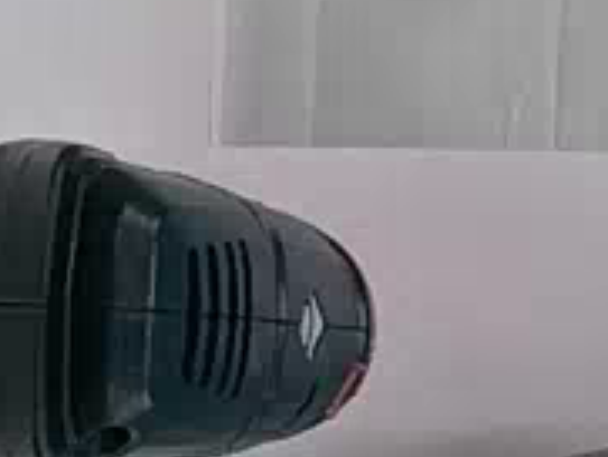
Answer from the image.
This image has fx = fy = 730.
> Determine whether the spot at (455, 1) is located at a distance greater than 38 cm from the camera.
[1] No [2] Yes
[2] Yes
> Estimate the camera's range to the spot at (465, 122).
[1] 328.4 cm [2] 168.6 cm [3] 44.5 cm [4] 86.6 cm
[4] 86.6 cm
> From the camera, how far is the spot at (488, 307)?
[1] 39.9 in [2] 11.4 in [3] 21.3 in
[2] 11.4 in
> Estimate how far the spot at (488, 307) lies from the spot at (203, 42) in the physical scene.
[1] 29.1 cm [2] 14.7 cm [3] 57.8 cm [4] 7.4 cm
[3] 57.8 cm
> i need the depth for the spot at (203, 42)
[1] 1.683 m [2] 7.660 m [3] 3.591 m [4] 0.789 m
[4] 0.789 m
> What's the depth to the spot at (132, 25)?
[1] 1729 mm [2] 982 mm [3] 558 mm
[3] 558 mm
